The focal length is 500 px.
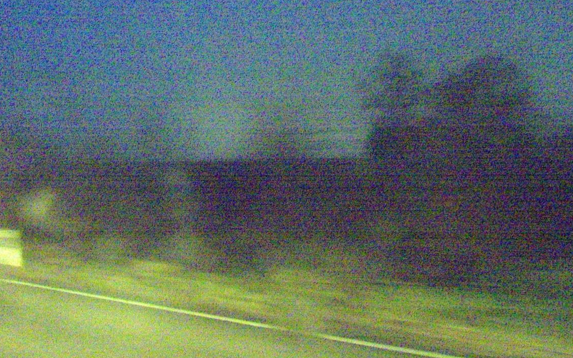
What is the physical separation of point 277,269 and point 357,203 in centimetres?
201

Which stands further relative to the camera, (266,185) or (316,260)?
(266,185)

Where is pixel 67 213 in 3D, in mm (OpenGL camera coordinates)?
(-7289, -1115, -15956)

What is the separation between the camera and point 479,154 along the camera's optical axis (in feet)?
30.2

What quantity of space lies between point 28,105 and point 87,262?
816 cm

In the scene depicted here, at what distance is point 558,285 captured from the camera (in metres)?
7.66

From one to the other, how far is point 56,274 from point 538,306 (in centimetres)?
947

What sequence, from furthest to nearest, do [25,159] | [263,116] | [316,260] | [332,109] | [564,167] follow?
[25,159]
[263,116]
[332,109]
[316,260]
[564,167]

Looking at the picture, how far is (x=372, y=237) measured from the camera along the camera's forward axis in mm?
10000

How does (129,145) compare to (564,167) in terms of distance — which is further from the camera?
(129,145)

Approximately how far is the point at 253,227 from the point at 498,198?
5.04 metres

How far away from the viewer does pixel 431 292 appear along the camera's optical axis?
8.06 m

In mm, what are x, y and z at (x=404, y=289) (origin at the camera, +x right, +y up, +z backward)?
(1866, -1747, -8462)

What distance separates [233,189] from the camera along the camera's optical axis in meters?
12.2

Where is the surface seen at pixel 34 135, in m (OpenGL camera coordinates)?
(-9.58, 1.66, -18.15)

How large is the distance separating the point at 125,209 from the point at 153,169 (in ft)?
4.98

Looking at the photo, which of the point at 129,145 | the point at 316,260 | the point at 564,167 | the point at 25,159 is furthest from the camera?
the point at 25,159

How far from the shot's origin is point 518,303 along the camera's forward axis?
24.2ft

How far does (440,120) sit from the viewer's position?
9710mm

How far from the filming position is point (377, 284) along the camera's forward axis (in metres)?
8.86

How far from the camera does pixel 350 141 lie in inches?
397

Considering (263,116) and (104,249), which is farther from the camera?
(104,249)

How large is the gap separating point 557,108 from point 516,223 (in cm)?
197
